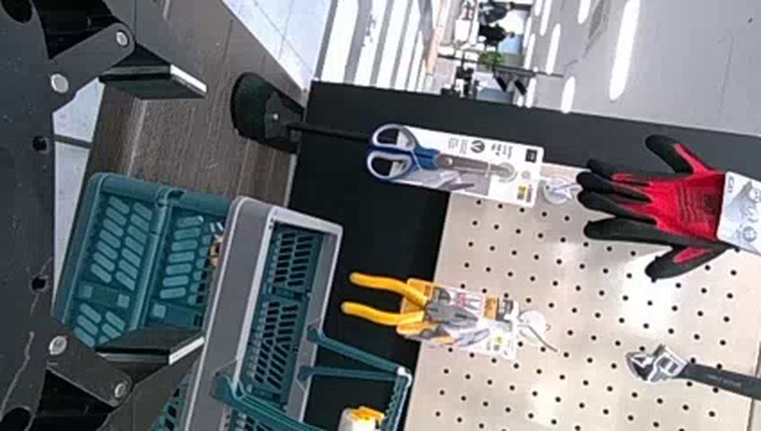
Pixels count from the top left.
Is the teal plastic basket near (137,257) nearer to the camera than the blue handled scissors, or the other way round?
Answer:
The teal plastic basket
